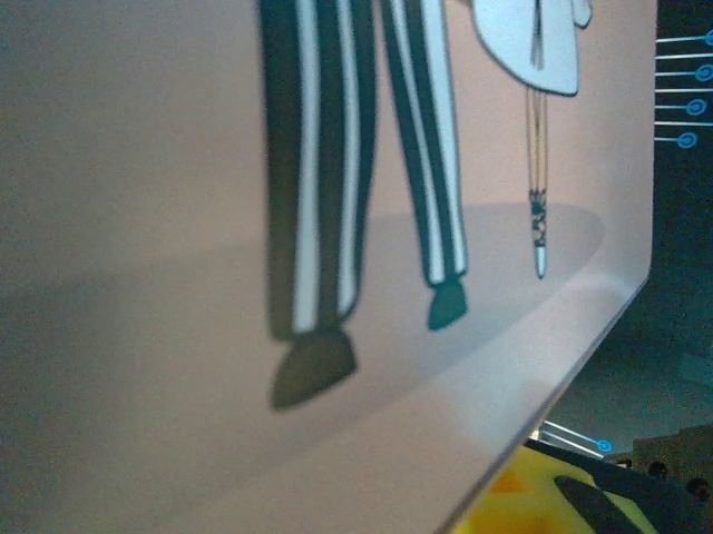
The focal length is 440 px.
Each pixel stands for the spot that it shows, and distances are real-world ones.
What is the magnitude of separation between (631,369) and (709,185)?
253mm

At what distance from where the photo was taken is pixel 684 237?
0.522m

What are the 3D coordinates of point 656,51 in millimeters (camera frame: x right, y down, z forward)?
(356, -255, 508)

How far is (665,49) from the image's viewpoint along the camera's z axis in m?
0.503

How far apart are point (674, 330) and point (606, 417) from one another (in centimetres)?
15.8

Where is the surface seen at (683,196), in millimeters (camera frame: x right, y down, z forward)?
(393, -84, 515)

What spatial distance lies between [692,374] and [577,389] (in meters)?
0.142

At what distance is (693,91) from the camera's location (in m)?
0.494

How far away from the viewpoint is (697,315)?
527mm

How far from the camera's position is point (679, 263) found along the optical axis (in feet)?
1.738

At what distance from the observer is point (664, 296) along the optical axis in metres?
0.545

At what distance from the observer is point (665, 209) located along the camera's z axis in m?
0.529

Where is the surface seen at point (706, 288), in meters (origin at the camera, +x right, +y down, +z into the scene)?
(0.422, 0.027, 0.517)

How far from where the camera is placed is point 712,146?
1.613 ft

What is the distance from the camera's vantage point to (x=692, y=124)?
1.636 feet
